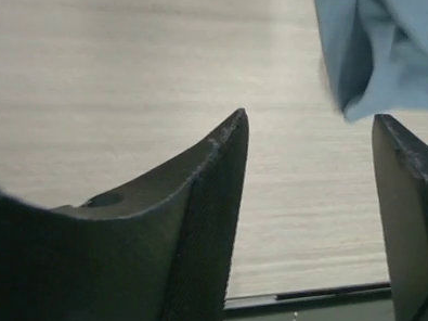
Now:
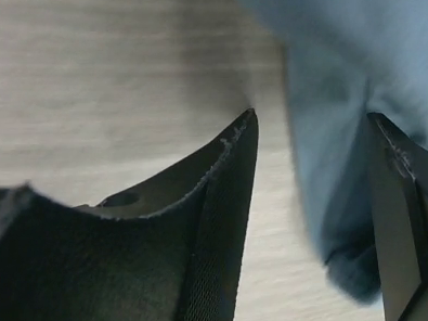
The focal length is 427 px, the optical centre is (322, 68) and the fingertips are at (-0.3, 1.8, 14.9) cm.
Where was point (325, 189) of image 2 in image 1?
[339, 54]
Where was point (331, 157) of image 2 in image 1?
[340, 31]
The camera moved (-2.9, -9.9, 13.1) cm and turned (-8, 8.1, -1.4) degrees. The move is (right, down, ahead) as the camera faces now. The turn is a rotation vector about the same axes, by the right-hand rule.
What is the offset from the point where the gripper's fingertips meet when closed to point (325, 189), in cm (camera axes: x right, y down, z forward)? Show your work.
Same point in image 1: (339, 54)
Lens distortion: small
Corrected for the turn = (339, 54) rotated by (8, -8.1, 1.4) degrees = (279, -7)
Disparity in y = -7 - 189 = -196 px
Pixels from centre = -7 - 68 = -75 px
Depth = (focal length · move down - pixels from centre · move ahead) / disparity = (427 · (-9.9) - (-75) · 13.1) / (-196) = (-4227.3 - (-982.5)) / (-196) = -3244.8 / (-196) = 16.6 cm
Right of the camera = (x - centre x) · depth / focal length = (325 - 322) · 16.6 / 427 = 0.1 cm
Down from the camera = (y - centre y) · depth / focal length = (189 - 68) · 16.6 / 427 = 4.7 cm
From the fingertips = (right, down, depth) - fingertips = (0.1, 4.7, 16.6) - (-0.3, 1.8, 14.9) = (0.4, 2.9, 1.7) cm
Would closing now pinch that exact spot? no
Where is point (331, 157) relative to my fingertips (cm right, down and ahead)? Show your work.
Same point in image 1: (340, 31)
Lens distortion: small
Corrected for the turn = (340, 31) rotated by (8, -8.1, 1.4) degrees = (281, -31)
Disparity in y = -31 - 157 = -188 px
Pixels from centre = -31 - 68 = -99 px
Depth = (focal length · move down - pixels from centre · move ahead) / disparity = (427 · (-9.9) - (-99) · 13.1) / (-188) = (-4227.3 - (-1296.9)) / (-188) = -2930.4 / (-188) = 15.6 cm
Right of the camera = (x - centre x) · depth / focal length = (331 - 322) · 15.6 / 427 = 0.3 cm
Down from the camera = (y - centre y) · depth / focal length = (157 - 68) · 15.6 / 427 = 3.3 cm
From the fingertips = (right, down, depth) - fingertips = (0.3, 3.3, 15.6) - (-0.3, 1.8, 14.9) = (0.6, 1.5, 0.7) cm
Would closing now pinch that exact spot? maybe
